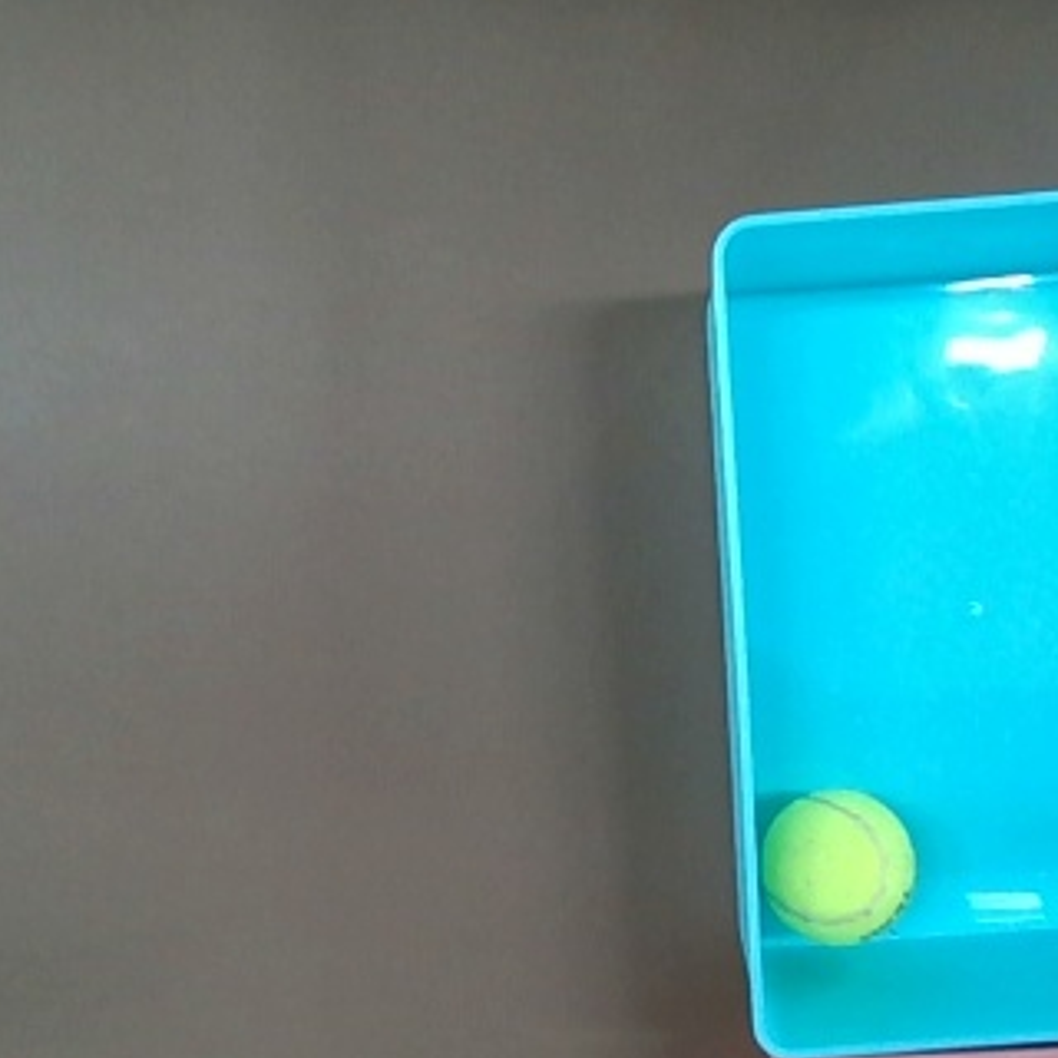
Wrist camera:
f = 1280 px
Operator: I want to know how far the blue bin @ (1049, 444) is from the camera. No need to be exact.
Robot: 56cm
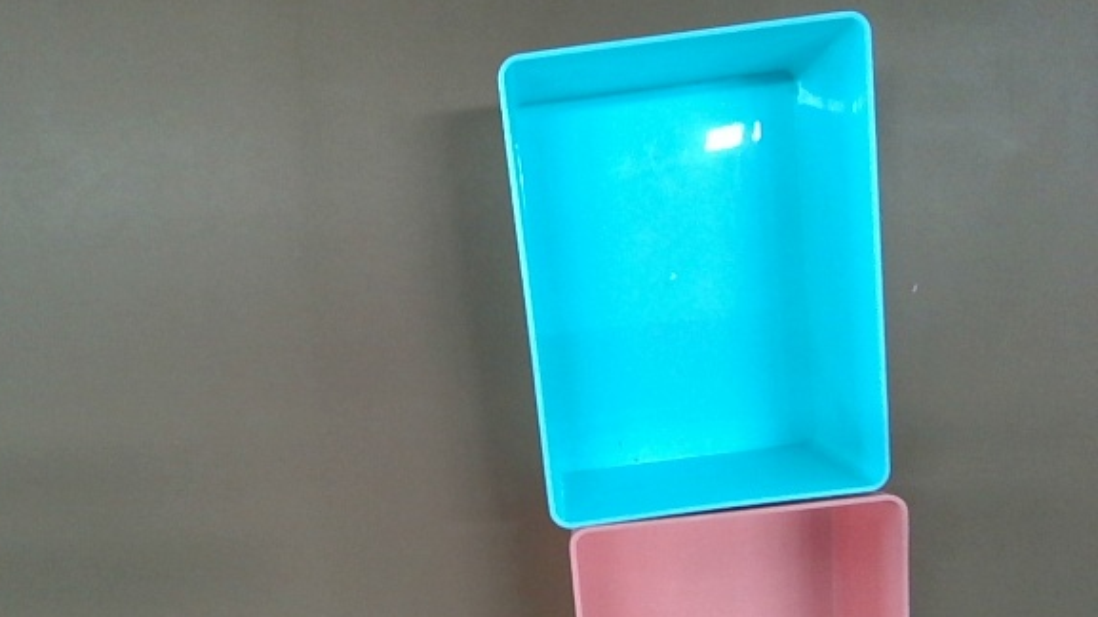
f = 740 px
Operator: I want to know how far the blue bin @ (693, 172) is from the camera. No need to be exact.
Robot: 58cm
